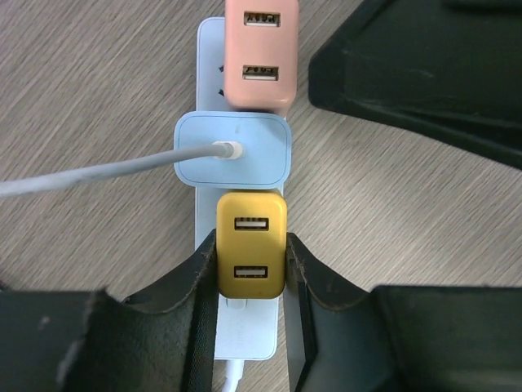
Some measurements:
(1) What is the length of the yellow plug located at [250, 228] at its widest or tallest, whichever is longer? Measure in millimeters. Reply in plain English.
Solution: From one end to the other, the yellow plug located at [250, 228] is roughly 40 mm.
(2) How far is the light blue plug located at [263, 134] from the connector located at [262, 28]? Measure in millimeters. Reply in plain English.
Solution: distance from the light blue plug located at [263, 134] to the connector located at [262, 28] is roughly 35 mm
(3) Could you tell me the width of the yellow plug located at [250, 228]? Measure in millimeters. Reply in plain English.
Solution: Width-wise, the yellow plug located at [250, 228] comes in at 26 mm.
